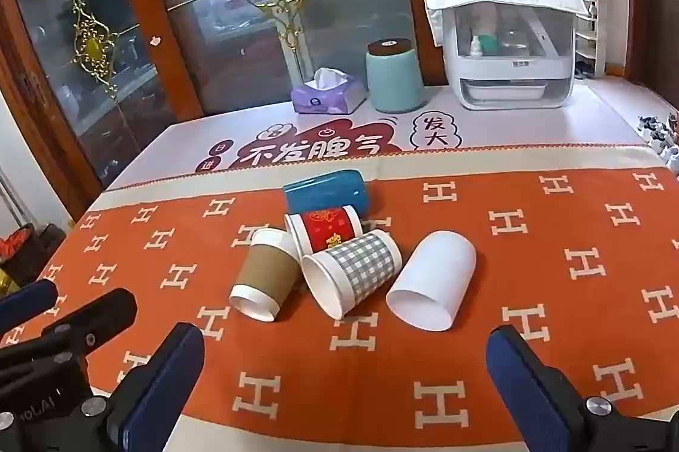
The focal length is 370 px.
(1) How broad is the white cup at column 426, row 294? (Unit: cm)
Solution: 6.3
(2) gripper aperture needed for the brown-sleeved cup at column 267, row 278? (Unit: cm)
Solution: 5.8
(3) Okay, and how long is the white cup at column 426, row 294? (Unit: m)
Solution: 0.103
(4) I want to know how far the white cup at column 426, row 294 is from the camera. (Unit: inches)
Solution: 12.4
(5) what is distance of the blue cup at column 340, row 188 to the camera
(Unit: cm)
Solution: 46.5
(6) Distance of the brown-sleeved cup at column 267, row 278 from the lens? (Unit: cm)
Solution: 37.6
